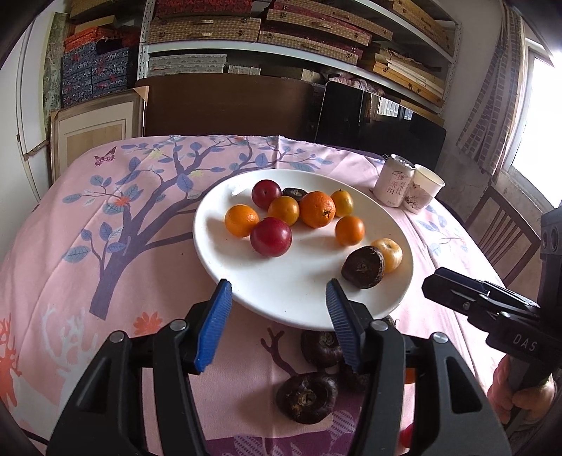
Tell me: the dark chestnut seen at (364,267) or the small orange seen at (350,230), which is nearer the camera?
The dark chestnut, it seems.
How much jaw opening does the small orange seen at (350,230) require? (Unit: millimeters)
Around 36 mm across.
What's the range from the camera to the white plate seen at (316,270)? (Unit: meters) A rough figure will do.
Depth: 0.22 m.
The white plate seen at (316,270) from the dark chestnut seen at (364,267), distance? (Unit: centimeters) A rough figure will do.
~5 cm
